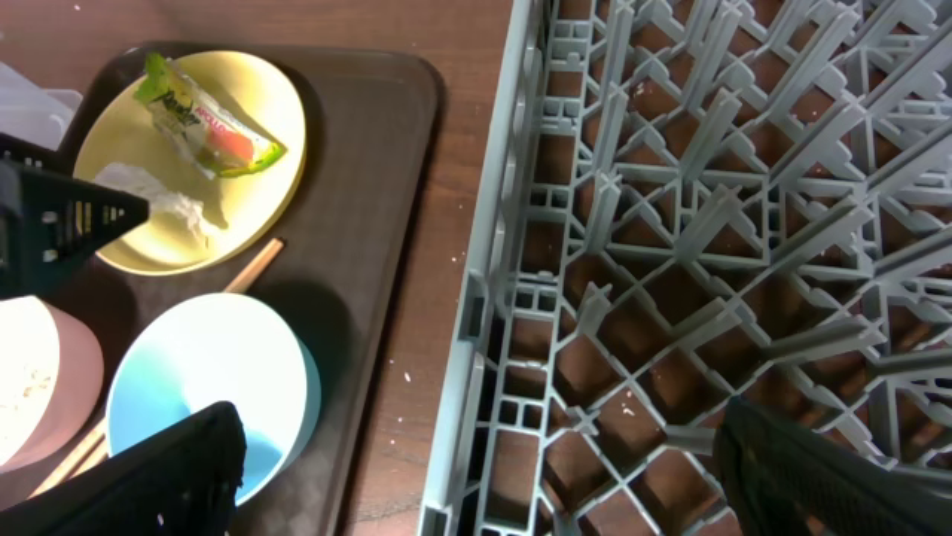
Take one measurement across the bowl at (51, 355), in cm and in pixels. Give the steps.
True span ≈ 9.4 cm
Opposite edges: (51, 305), (51, 453)
Apparent span = 453 − 305 = 148 px
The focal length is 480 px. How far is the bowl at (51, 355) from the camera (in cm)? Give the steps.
Distance from the camera = focal length × true span ÷ apparent span = 480 × 9.4 ÷ 148 = 30.5 cm
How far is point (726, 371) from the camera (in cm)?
27.2
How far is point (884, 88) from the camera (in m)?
0.28
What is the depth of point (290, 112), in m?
0.36
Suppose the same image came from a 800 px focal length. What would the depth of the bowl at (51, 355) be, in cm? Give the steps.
Distance from the camera = focal length × true span ÷ apparent span = 800 × 9.4 ÷ 148 = 50.8 cm
